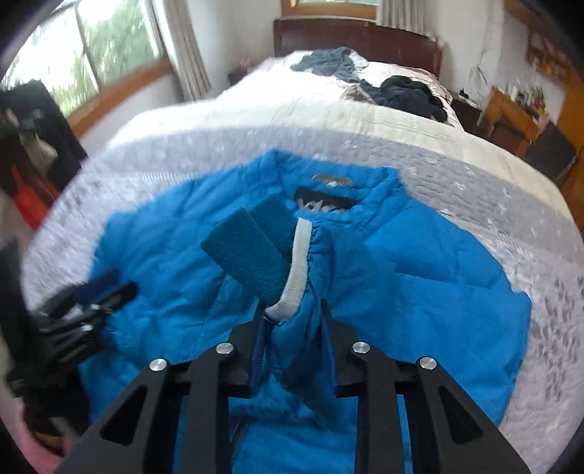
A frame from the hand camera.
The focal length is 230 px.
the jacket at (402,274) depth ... 17.8 cm
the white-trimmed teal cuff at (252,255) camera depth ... 11.1 cm
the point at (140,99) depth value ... 109.9 cm
